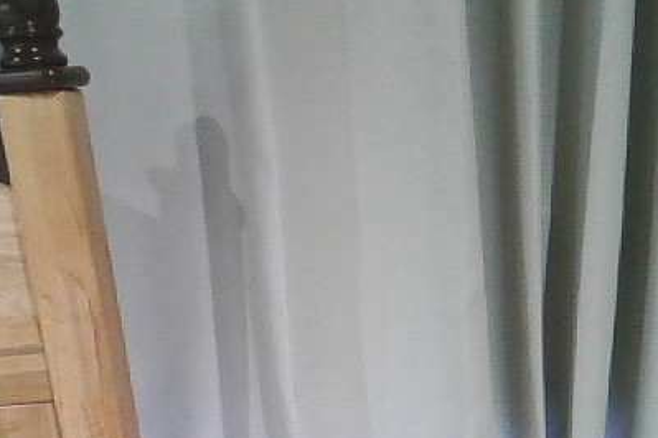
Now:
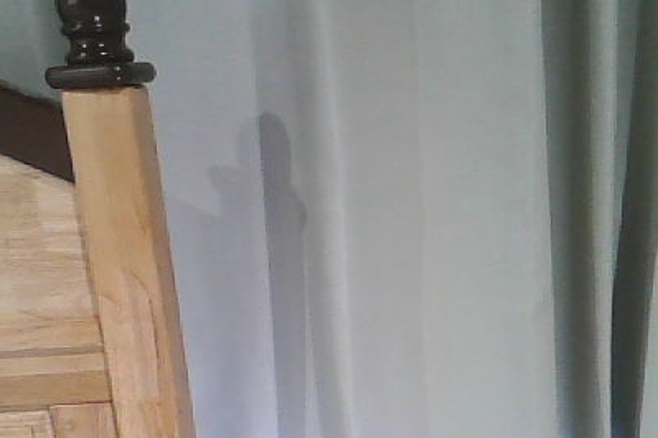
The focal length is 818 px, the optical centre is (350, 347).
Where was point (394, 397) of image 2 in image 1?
[335, 392]
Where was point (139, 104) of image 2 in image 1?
[73, 107]
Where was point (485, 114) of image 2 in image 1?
[416, 116]
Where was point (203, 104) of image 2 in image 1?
[141, 107]
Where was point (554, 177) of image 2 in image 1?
[485, 176]
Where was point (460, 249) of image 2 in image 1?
[396, 247]
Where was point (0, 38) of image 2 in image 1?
out of view
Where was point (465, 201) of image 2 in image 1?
[399, 201]
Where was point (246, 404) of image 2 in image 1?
[190, 402]
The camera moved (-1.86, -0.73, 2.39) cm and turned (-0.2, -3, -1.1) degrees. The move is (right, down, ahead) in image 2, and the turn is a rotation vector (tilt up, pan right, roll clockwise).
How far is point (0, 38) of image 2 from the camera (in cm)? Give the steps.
In image 1: out of view, so can't triangulate
Depth ≈ 84.5 cm
